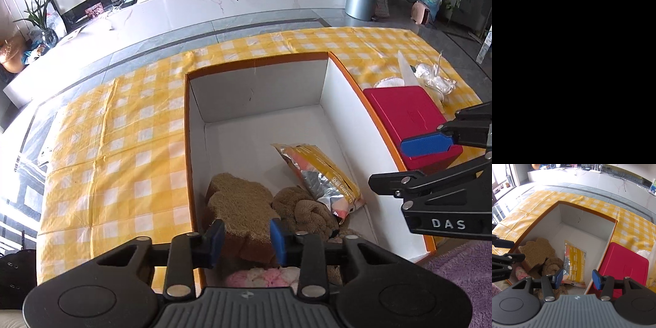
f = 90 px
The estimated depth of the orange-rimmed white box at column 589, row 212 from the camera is 28.6 centimetres.
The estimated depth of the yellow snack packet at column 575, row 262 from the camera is 25.0 centimetres.
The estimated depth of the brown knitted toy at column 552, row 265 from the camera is 24.5 centimetres.
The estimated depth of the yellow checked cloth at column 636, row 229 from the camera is 38.6 centimetres.
